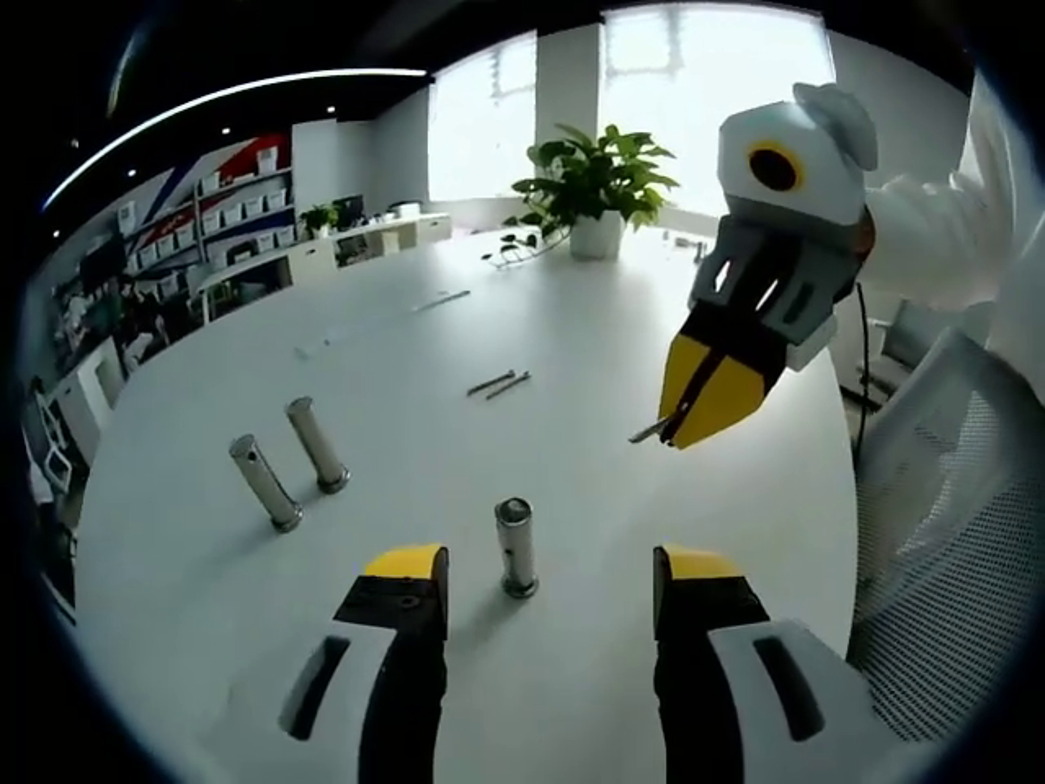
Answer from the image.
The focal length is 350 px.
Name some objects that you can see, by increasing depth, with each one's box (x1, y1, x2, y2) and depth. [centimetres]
1. green potted plant: [501, 124, 678, 258], 69.3 cm
2. green potted plant: [300, 204, 338, 238], 233.5 cm

